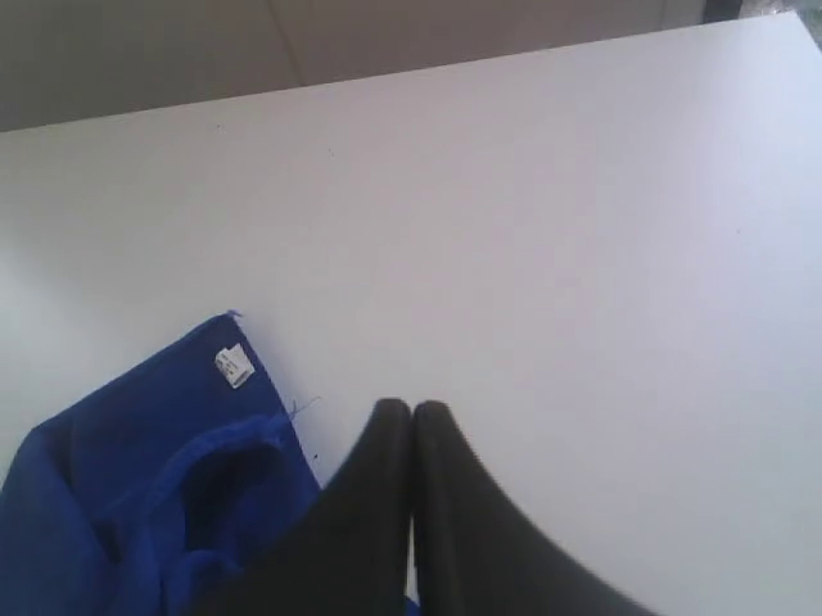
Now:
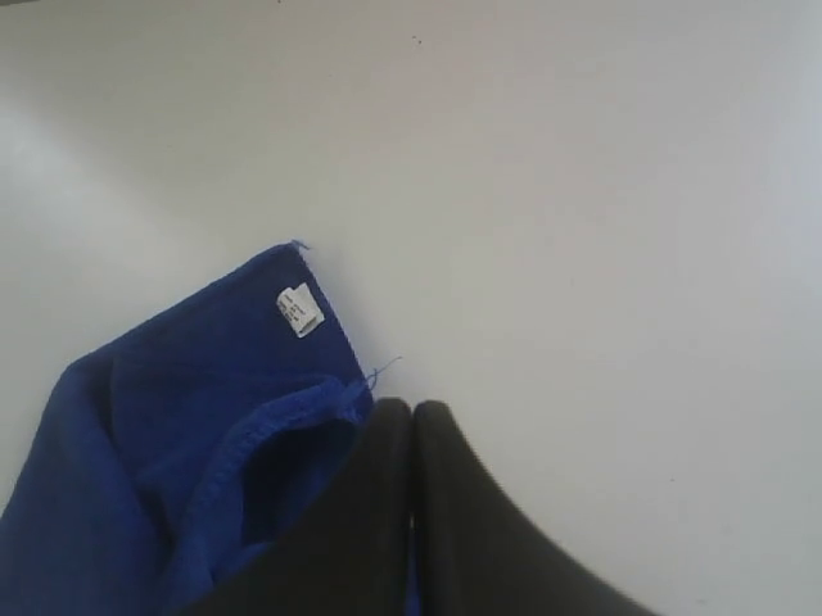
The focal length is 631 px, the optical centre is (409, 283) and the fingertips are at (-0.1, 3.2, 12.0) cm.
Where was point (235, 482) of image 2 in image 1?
[178, 494]
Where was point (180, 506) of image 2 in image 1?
[130, 516]
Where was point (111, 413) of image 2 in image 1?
[69, 464]
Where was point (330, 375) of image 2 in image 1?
[258, 414]
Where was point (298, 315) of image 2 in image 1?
[233, 369]
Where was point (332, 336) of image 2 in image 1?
[260, 384]
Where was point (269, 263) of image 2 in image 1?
[207, 330]
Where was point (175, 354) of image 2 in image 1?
[126, 410]
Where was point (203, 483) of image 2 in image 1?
[151, 492]
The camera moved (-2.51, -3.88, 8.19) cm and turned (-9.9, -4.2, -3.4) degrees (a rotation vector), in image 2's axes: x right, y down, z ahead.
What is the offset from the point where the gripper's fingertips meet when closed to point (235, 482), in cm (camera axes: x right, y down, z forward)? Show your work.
In image 1: (178, 494)
Lens distortion: small
Corrected for the turn = (178, 494) rotated by (9.9, 4.2, 3.4) degrees = (229, 363)
Shift in y = 363 - 482 = -119 px
Pixels from centre = 363 - 283 = 80 px
Depth = (focal length × move down - pixels from centre × move ahead) / shift = (631 × (-3.88) - 80 × 8.19) / (-119) = (-2448.28 - 655.2) / (-119) = -3103.48 / (-119) = 26.1 cm
Right of the camera ≈ -7.1 cm
Down from the camera ≈ 8.1 cm
Offset = (right, down, depth) - fingertips = (-7.1, 8.1, 26.1) - (-0.1, 3.2, 12.0) = (-7.0, 4.9, 14.1) cm
Would closing now pinch that exact spot? no
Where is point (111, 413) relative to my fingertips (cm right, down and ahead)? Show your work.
In image 1: (69, 464)
Lens distortion: small
Corrected for the turn = (69, 464) rotated by (9.9, 4.2, 3.4) degrees = (129, 329)
Shift in y = 329 - 413 = -84 px
Pixels from centre = 329 - 283 = 46 px
Depth = (focal length × move down - pixels from centre × move ahead) / shift = (631 × (-3.88) - 46 × 8.19) / (-84) = (-2448.28 - 376.74) / (-84) = -2825.02 / (-84) = 33.6 cm
Right of the camera ≈ -15.7 cm
Down from the camera ≈ 6.9 cm
Offset = (right, down, depth) - fingertips = (-15.7, 6.9, 33.6) - (-0.1, 3.2, 12.0) = (-15.6, 3.7, 21.6) cm
Would closing now pinch that exact spot? no
